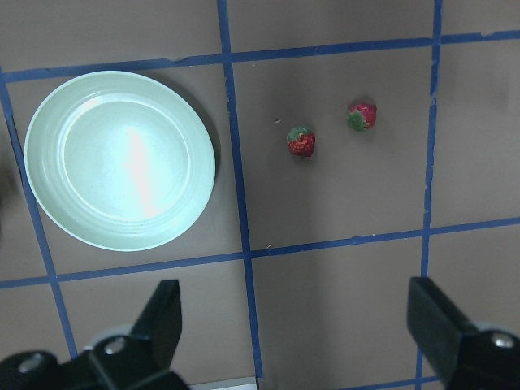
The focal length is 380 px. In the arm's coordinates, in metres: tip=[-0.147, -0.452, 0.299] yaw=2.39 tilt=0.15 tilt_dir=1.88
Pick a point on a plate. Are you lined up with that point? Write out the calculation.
Plate: at (119, 158)
Going straight down, the gripper lands at: (248, 157)
Offset right in the image ≈ -0.145 m
Offset up in the image ≈ 0.006 m
Image right, in the arm's axes = (cos(yaw), sin(yaw)) = (cos(2.39), sin(2.39)) = (-0.731, 0.683)
Image up, in the arm's axes = (-sin(yaw), cos(yaw)) = (-0.683, -0.731)
Move = offset right * image right + offset up * image up = -0.145 * (-0.731, 0.683) + 0.006 * (-0.683, -0.731) = (0.102, -0.103) m
Goal = tip + move = (-0.147, -0.452) + (0.102, -0.103) = (-0.045, -0.555) m
Length of the move = sqrt(0.102^2 + (-0.103)^2) = 0.145 m
Lined up (within 0.02 m)? 0.145 >= 0.02, so no
